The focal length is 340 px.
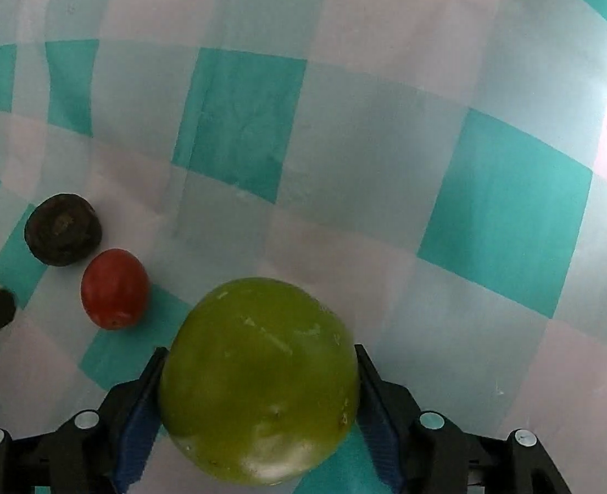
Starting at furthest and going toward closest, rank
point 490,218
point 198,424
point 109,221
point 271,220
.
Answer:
point 109,221 → point 271,220 → point 490,218 → point 198,424

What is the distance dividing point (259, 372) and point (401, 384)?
54 millimetres

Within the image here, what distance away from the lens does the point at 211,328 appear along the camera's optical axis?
0.258 feet

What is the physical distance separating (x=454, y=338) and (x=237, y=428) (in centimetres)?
7.0

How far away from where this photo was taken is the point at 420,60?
87 millimetres

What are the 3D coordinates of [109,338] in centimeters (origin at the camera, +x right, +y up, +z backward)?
(-8.5, -4.0, -12.8)

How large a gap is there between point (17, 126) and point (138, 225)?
0.465 ft

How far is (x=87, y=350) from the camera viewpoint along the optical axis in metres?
0.126

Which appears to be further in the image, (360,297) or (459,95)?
(360,297)

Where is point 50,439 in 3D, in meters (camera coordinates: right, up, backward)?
(-0.060, -0.046, -0.054)

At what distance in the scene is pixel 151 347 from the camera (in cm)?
12.6

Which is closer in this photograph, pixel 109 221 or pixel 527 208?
pixel 527 208

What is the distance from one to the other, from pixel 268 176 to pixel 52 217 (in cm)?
11.1

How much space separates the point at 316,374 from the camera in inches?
2.99

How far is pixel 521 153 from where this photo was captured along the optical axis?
8.6cm

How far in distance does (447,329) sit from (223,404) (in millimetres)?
72

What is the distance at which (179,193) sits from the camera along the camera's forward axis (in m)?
0.136

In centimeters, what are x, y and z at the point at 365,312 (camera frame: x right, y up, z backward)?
(2.1, -2.2, -11.3)

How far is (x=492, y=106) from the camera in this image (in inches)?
3.34

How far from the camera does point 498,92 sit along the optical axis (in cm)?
8.2

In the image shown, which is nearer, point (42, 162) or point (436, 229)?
point (436, 229)

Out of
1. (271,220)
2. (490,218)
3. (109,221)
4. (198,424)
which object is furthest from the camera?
(109,221)

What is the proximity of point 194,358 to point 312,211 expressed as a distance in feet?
0.211
